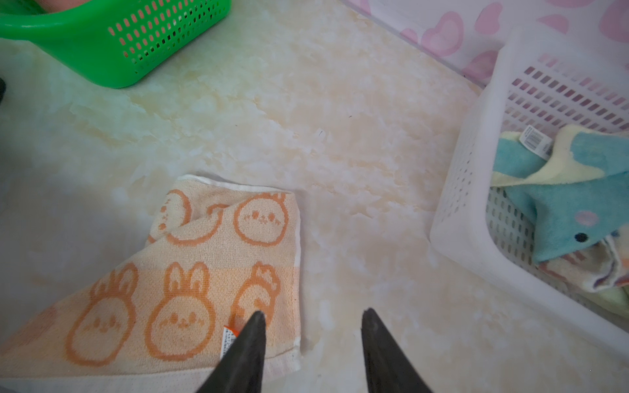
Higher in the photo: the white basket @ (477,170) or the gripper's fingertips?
the white basket @ (477,170)

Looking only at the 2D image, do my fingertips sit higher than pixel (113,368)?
yes

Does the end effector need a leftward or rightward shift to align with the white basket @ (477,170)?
right

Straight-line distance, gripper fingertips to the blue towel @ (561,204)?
11.2 inches

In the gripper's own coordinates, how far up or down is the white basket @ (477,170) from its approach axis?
1.2 inches up

